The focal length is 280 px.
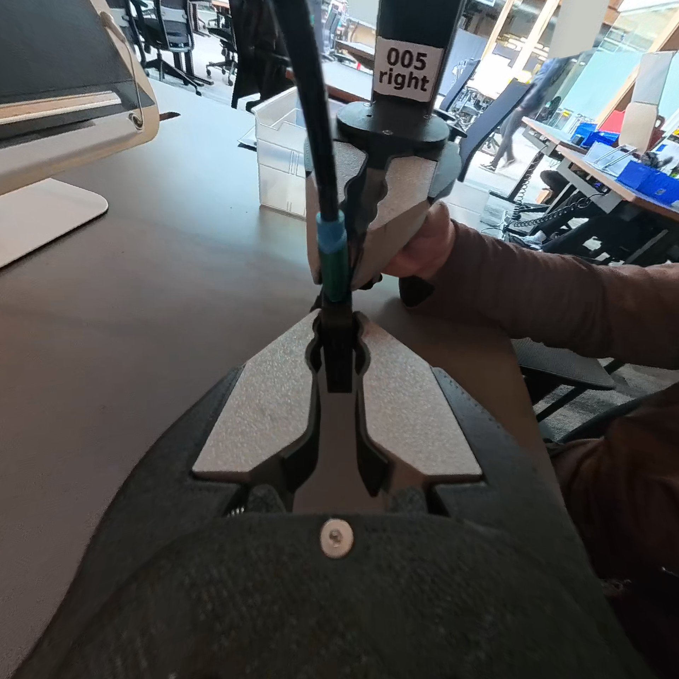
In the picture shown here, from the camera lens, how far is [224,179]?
15.96 inches

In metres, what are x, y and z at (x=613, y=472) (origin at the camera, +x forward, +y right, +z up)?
(0.296, 0.285, -0.139)

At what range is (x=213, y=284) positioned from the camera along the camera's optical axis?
26.5 cm

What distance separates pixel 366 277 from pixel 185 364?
153mm

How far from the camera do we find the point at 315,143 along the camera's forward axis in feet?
0.245

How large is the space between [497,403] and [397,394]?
220 mm

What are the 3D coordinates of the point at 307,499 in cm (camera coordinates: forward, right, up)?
(16.9, -1.9, -9.5)

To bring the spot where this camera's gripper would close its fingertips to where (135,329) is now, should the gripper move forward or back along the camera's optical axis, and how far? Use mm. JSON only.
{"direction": "forward", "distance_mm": 61}

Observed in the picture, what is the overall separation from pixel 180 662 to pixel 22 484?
0.567 ft

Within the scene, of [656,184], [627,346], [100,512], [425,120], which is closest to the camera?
[100,512]

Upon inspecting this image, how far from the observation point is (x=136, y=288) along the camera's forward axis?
239 mm

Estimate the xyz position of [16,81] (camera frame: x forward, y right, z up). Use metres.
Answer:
(0.169, -0.191, 0.153)

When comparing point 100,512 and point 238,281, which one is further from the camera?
point 238,281

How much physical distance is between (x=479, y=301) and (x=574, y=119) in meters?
5.920

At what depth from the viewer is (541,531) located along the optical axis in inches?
2.14

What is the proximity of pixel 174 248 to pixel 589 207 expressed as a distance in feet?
8.524

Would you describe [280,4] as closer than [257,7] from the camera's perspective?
Yes

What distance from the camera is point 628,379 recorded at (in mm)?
1708

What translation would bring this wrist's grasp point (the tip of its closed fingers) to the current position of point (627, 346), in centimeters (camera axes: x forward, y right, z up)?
(15.8, 31.3, -2.2)

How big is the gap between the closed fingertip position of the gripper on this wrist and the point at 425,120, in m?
0.141

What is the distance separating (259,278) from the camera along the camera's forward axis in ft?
0.944

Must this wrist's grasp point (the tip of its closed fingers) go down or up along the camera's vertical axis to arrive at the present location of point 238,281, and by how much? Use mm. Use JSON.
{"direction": "up", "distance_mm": 41}

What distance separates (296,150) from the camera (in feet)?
1.060

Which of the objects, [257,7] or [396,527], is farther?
[257,7]

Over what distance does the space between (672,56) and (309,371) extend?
2.602 meters

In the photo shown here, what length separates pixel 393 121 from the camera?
179mm

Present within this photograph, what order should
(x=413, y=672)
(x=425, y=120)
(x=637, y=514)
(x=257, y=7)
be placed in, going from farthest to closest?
(x=257, y=7) → (x=637, y=514) → (x=425, y=120) → (x=413, y=672)
